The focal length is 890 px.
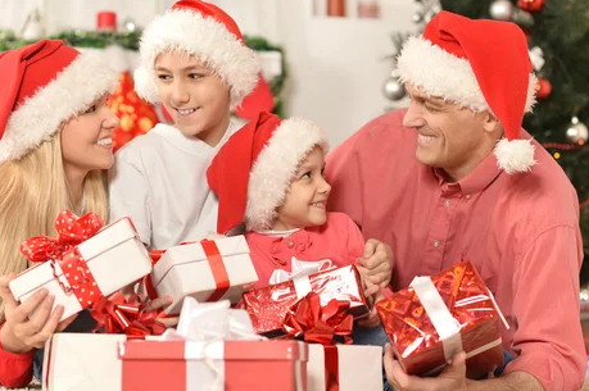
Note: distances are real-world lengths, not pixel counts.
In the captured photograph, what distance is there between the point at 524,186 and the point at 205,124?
914 millimetres

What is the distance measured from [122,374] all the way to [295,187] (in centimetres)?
94

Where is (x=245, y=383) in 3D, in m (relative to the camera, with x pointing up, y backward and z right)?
(-0.34, -1.60, -0.09)

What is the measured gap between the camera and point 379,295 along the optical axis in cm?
225

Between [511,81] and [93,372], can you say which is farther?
[511,81]

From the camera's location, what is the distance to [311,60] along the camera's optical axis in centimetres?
492

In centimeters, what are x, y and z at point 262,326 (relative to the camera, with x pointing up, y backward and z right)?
(-30, -205, -7)

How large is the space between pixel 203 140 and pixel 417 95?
0.67 m

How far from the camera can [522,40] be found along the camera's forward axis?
2.40m

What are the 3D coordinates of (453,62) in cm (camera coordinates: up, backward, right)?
(35, -234, 42)

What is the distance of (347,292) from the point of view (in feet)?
6.73

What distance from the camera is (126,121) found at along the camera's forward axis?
4.00m

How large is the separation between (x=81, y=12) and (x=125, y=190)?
2.19m

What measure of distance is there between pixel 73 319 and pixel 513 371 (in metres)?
1.01

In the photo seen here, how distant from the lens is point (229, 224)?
96.0 inches

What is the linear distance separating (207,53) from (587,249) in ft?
6.87

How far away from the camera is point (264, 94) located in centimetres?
434

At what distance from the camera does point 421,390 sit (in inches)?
72.7

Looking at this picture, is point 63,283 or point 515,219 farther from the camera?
point 515,219

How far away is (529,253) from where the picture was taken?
223cm

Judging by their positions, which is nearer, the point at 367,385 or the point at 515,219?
the point at 367,385
